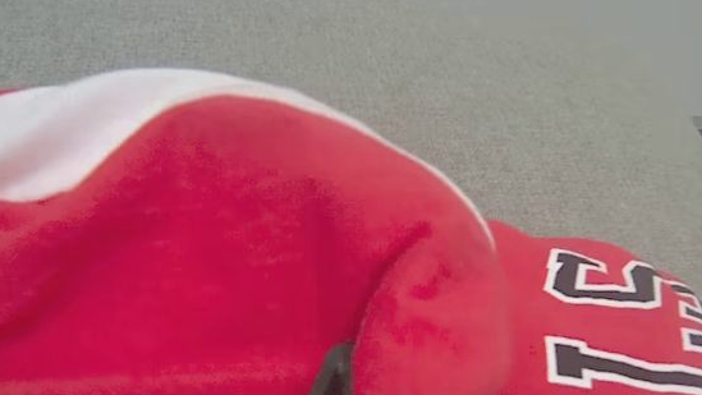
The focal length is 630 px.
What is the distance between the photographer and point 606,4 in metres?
0.616

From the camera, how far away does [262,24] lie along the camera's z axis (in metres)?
0.309

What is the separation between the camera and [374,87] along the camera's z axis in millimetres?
283

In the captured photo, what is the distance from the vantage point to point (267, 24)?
0.310 metres

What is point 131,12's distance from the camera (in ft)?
0.992

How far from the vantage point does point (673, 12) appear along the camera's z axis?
62.7 cm
